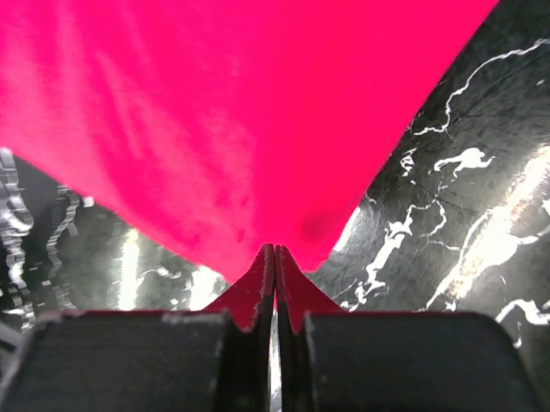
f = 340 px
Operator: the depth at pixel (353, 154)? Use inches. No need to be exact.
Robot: 6
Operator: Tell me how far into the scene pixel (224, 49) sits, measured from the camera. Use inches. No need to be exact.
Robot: 6
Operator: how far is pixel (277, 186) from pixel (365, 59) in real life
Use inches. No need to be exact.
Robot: 3
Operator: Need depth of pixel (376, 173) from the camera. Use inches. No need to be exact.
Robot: 6
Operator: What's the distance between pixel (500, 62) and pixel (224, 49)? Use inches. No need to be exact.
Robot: 4
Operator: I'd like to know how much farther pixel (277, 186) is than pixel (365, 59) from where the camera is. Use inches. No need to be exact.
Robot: 1
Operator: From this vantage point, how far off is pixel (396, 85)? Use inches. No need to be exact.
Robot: 6
